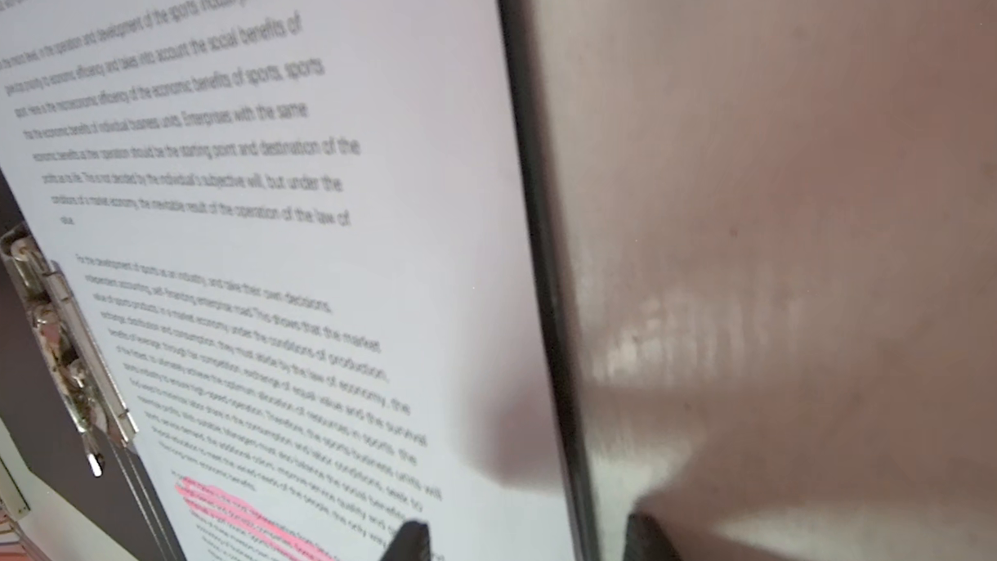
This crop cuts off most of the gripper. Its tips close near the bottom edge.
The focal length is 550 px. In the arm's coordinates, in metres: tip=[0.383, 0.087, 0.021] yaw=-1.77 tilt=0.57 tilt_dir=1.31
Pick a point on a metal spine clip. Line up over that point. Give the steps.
Metal spine clip: pixel (68, 346)
Where the gripper would land: (553, 495)
Gap right in the image ≈ -0.206 m
Gap up in the image ≈ -0.041 m (measured parallel to the ground, though from here the point appears above the landing spot)
Image right, in the arm's axes = (cos(yaw), sin(yaw)) = (cos(-1.77), sin(-1.77)) = (-0.198, -0.980)
Image up, in the arm's axes = (-sin(yaw), cos(yaw)) = (0.980, -0.198)
Move = gap right × image right + gap up × image up = -0.206 × (-0.198, -0.980) + (-0.041) × (0.980, -0.198) = (0.001, 0.210) m
Goal = tip + move = (0.383, 0.087) + (0.001, 0.210) = (0.384, 0.297) m
Distance to move = √(0.001² + 0.210²) = 0.210 m
Lined up already (within 0.02 m)? 0.210 ≥ 0.02, so no
